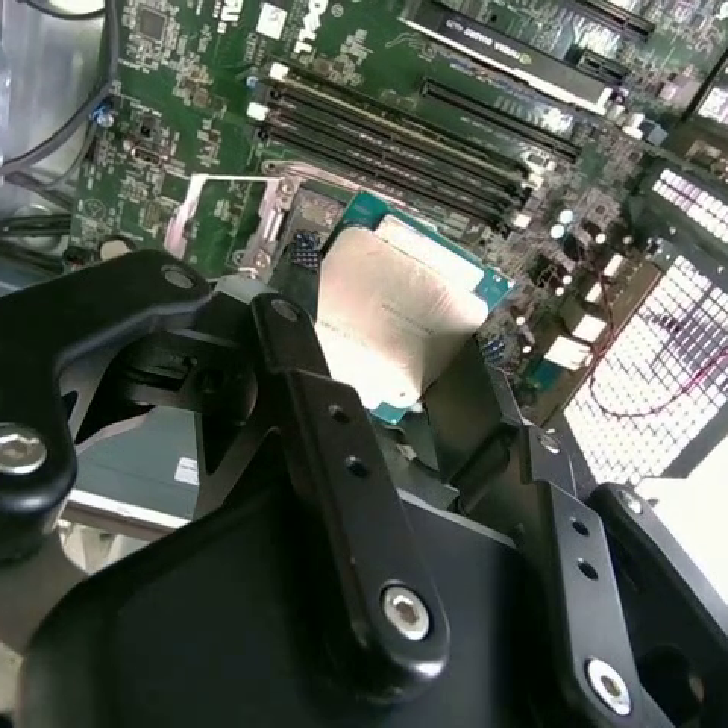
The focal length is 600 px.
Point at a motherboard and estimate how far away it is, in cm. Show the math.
Position in the image: (510, 120)
Edges: (88, 163), (646, 163)
Size in pixels = 646 - 88 = 558 px
Actual size ≈ 29.8 cm
Distance from the camera = focal length * actual size / size in pixels = 600 * 29.8 / 558 = 32.0 cm
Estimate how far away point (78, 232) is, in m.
0.343
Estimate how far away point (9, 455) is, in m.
0.062
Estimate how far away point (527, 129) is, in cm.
30.8
